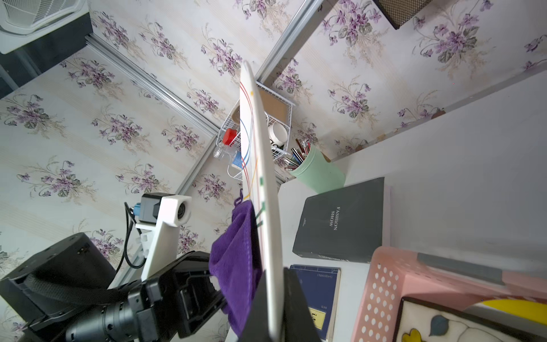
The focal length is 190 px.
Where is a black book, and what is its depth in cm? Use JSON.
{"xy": [344, 219], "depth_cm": 47.4}
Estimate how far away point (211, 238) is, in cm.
79.6
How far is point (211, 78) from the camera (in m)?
0.701
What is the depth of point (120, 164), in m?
0.688
